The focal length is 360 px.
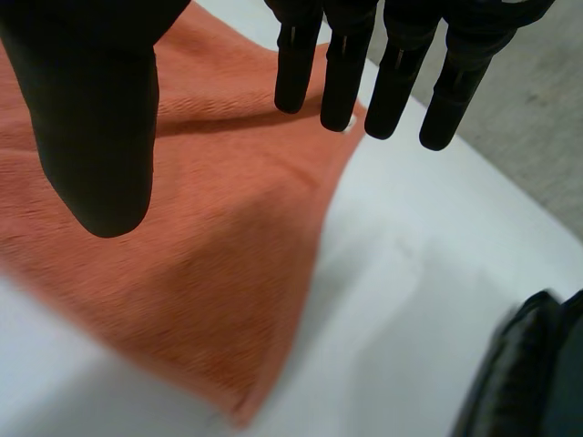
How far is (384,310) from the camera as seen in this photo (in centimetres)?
24.9

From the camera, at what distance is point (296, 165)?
0.31m

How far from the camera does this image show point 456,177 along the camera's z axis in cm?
47.3

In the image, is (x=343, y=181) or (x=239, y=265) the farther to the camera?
(x=343, y=181)

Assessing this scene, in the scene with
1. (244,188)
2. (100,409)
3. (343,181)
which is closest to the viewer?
(100,409)

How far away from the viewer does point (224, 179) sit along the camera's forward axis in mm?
253

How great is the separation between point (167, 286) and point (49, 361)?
5.8 centimetres

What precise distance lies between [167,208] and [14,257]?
0.257 feet

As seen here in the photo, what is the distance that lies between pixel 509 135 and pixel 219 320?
0.57m

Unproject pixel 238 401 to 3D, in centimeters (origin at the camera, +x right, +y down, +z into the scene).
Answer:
(-2.3, 8.7, 16.7)

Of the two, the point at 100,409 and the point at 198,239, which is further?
the point at 198,239

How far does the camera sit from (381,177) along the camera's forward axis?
14.52 inches

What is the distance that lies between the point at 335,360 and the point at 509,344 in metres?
0.15

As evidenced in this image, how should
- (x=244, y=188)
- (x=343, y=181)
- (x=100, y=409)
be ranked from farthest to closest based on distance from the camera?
(x=343, y=181) → (x=244, y=188) → (x=100, y=409)

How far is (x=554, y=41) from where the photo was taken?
492mm

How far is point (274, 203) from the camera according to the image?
263 millimetres

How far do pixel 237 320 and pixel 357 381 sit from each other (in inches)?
3.07

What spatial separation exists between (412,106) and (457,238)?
0.947 ft

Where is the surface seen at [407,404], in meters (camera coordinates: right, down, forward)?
(0.070, 0.111, 0.209)

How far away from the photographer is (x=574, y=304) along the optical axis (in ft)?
0.76

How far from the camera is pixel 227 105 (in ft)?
0.96

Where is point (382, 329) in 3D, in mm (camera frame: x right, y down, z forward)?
(62, 75, 237)
